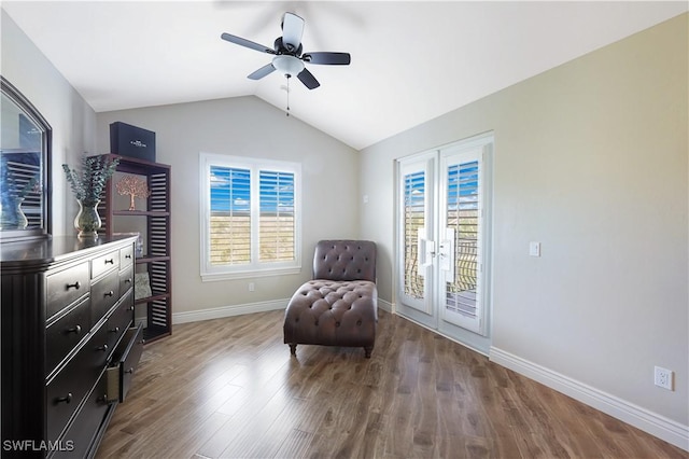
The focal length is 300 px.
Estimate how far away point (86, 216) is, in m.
2.270
